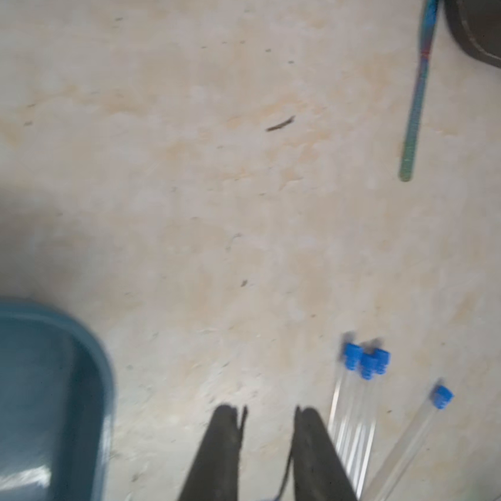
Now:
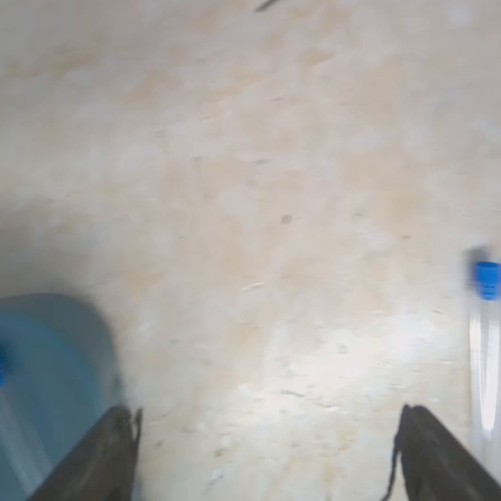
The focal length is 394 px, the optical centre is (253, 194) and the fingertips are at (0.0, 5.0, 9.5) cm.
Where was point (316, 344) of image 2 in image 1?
[237, 386]
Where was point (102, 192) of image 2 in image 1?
[110, 221]
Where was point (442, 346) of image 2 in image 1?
[316, 399]
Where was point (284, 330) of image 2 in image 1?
[218, 372]
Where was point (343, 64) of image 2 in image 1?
[306, 187]
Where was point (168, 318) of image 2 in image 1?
[130, 345]
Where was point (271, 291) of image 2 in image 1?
[218, 337]
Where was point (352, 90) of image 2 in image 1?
[306, 205]
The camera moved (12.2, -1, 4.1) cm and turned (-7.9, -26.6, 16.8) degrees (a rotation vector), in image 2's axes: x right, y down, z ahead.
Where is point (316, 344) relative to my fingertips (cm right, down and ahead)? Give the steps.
In image 1: (237, 386)
Lens distortion: small
Corrected for the turn = (237, 386) rotated by (7.9, 26.6, -16.8) degrees = (479, 310)
Parallax in x = 479 - 316 = 163 px
Pixels from centre = 479 - 253 = 226 px
Depth = (focal length * move right - pixels from centre * move ahead) / parallax = (394 * 12.2 - 226 * 4.1) / 163 = (4806.8 - 926.6) / 163 = 3880.2 / 163 = 23.8 cm
Right of the camera ≈ 3.7 cm
Down from the camera ≈ 8.4 cm
Offset = (right, down, depth) - fingertips = (3.7, 8.4, 23.8) - (0.0, 5.0, 9.5) = (3.7, 3.4, 14.3) cm
Would closing now pinch that exact spot? no
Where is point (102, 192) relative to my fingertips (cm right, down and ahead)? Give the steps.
In image 1: (110, 221)
Lens distortion: small
Corrected for the turn = (110, 221) rotated by (7.9, 26.6, -16.8) degrees = (302, 178)
Parallax in x = 302 - 102 = 200 px
Pixels from centre = 302 - 253 = 49 px
Depth = (focal length * move right - pixels from centre * move ahead) / parallax = (394 * 12.2 - 49 * 4.1) / 200 = (4806.8 - 200.9) / 200 = 4605.9 / 200 = 23.0 cm
Right of the camera = (x - centre x) * depth / focal length = (102 - 253) * 23.0 / 394 = -8.8 cm
Down from the camera = (y - centre y) * depth / focal length = (192 - 194) * 23.0 / 394 = -0.1 cm
Offset = (right, down, depth) - fingertips = (-8.8, -0.1, 23.0) - (0.0, 5.0, 9.5) = (-8.8, -5.1, 13.5) cm
Would closing now pinch that exact spot? no
